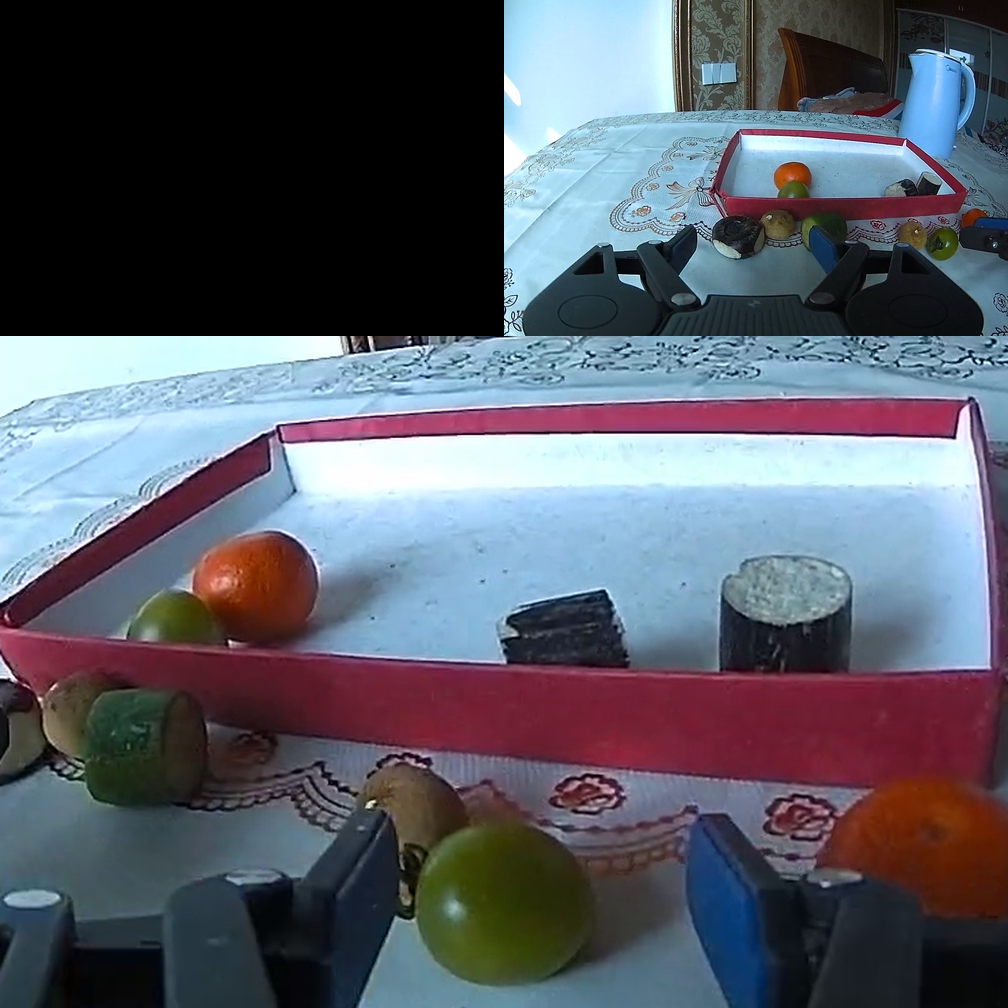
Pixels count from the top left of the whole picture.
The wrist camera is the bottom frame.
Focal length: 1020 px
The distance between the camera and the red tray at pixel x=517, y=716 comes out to 253 mm.
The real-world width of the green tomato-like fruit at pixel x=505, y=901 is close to 36 mm.
